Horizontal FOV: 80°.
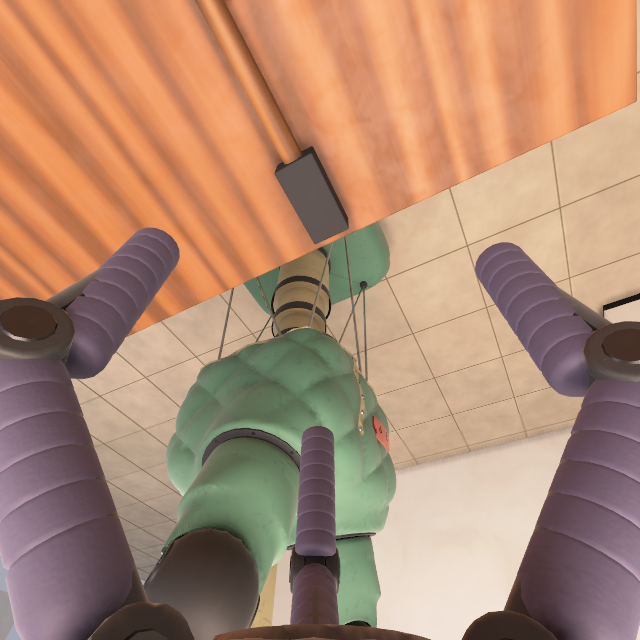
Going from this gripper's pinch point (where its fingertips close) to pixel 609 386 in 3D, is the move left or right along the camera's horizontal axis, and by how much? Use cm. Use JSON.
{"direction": "right", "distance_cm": 4.8}

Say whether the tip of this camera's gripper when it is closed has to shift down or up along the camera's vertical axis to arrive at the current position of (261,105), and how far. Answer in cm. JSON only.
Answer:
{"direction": "up", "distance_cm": 20.3}

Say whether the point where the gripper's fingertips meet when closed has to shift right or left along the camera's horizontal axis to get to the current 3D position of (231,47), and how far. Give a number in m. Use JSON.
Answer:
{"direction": "left", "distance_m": 0.078}

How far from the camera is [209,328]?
68.21 inches

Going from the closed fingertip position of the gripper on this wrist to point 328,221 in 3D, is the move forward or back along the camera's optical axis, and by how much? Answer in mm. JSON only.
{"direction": "forward", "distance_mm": 285}

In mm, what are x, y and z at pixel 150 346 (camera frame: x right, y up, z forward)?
(-811, -127, 1809)

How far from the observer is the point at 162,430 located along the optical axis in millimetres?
2229

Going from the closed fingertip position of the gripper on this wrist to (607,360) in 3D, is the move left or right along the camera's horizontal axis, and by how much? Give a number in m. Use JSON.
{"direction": "right", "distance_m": 0.049}

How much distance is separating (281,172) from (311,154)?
0.035 m

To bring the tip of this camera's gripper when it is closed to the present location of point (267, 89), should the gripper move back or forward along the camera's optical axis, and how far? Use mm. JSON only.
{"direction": "forward", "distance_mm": 220}

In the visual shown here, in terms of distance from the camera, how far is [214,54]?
348mm

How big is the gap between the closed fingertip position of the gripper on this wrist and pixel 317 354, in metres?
0.518

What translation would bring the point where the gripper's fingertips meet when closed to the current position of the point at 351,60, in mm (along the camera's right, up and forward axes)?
(28, 243, 219)

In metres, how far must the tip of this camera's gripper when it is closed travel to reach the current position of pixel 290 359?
0.506

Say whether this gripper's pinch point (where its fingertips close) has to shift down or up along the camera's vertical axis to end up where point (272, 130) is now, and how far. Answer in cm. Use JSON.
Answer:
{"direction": "up", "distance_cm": 18.7}

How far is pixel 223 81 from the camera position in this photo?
1.185 feet

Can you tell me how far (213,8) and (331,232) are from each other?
21.8 cm

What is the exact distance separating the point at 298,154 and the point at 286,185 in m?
0.032

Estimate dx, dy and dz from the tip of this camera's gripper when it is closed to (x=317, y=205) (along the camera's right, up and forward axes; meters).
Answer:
(-0.004, 0.125, 0.274)

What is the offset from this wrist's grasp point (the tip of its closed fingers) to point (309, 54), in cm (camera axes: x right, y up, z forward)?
(-1.1, 24.7, 21.7)
